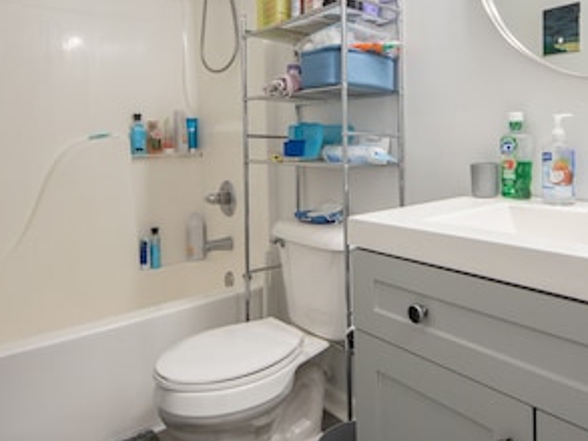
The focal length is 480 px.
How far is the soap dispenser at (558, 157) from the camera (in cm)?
108.0
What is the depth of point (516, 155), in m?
1.16
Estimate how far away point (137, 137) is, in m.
2.33
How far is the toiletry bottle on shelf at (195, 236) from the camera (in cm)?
241.0
